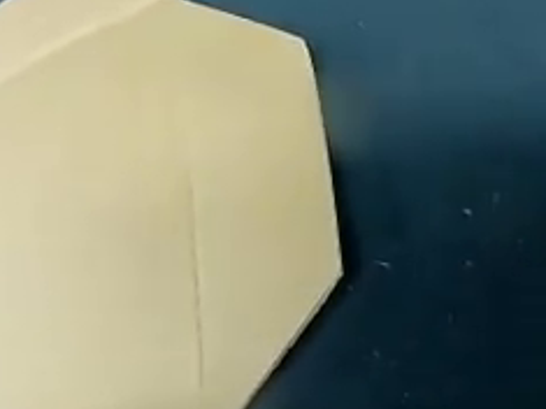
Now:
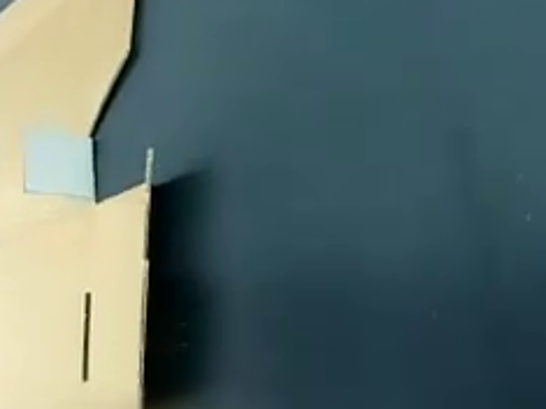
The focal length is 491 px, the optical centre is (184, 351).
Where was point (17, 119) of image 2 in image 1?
out of view
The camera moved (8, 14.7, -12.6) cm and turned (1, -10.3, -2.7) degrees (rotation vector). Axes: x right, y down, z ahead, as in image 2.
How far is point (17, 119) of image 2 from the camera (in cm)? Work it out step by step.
Match in image 1: out of view, so can't triangulate
Depth ≈ 30.3 cm
